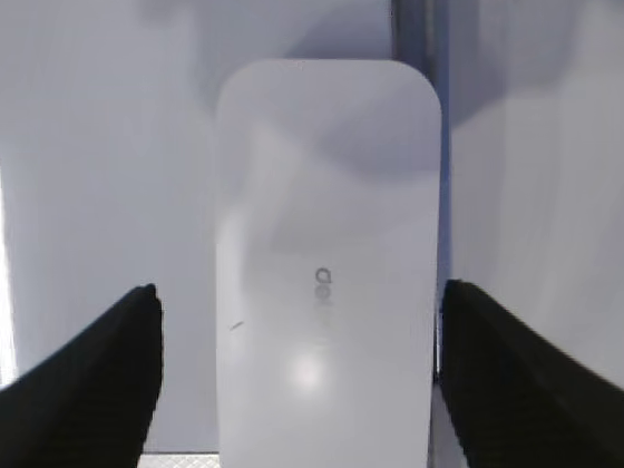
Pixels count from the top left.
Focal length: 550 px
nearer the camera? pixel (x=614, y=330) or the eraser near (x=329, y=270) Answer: The eraser near (x=329, y=270).
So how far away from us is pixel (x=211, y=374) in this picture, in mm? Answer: About 195mm.
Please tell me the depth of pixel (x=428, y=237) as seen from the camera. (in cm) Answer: About 14.7cm.
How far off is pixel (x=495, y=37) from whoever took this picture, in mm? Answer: About 176mm.
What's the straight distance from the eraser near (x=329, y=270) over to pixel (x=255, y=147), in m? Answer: About 0.039m.
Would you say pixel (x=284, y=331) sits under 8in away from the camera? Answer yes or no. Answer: Yes.
